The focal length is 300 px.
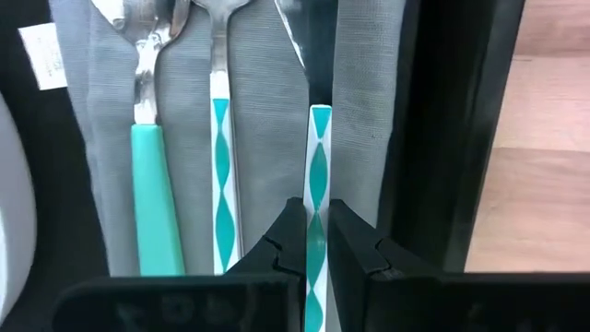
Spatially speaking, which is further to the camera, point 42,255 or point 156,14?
point 42,255

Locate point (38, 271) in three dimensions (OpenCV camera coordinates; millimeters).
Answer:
(-137, 56, 160)

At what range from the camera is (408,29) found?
0.097 m

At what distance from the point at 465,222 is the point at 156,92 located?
0.409ft

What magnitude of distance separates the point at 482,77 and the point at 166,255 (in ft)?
0.449

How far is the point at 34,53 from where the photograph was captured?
0.408 feet

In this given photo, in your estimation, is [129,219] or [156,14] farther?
[129,219]

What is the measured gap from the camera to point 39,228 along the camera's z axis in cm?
15.1

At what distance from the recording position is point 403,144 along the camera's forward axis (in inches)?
4.29

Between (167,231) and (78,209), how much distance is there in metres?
0.055

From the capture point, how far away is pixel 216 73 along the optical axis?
10.6cm

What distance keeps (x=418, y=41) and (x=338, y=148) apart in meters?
0.044

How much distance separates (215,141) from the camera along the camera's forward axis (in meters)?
0.110

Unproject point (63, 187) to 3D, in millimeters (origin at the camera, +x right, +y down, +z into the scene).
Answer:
(-110, 10, 141)

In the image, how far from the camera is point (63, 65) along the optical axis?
0.115 m

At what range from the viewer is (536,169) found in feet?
0.364

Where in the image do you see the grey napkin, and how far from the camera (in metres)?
(189, 138), 0.116 metres
